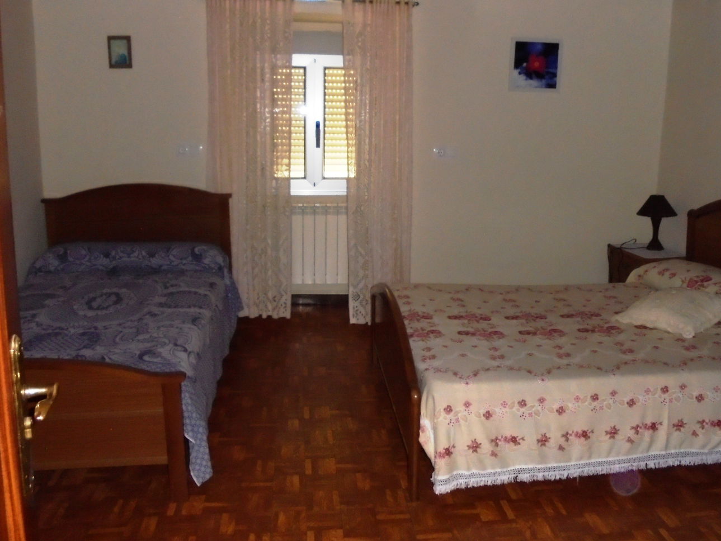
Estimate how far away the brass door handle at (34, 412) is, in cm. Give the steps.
Edges: (14, 334), (28, 498)
True size ≈ 22.9 cm
Apparent size = √((28 - 14)² + (498 - 334)²) = 165 px
Focal length ≈ 670 px
Distance from the camera = focal length × true size / apparent size = 670 × 22.9 / 165 = 93.0 cm
